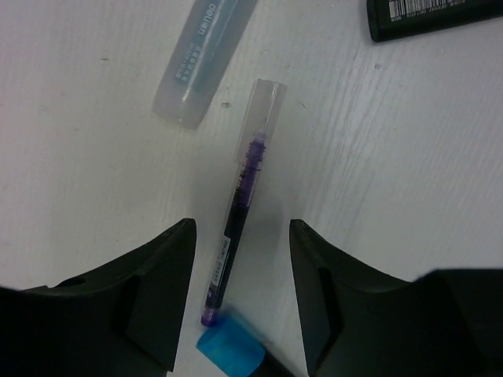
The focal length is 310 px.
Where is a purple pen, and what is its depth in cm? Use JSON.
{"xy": [268, 94], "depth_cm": 15.4}
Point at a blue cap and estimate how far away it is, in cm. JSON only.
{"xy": [225, 343], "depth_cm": 17.4}
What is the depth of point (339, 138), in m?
0.159
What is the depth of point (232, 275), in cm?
17.7
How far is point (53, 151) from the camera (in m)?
0.160
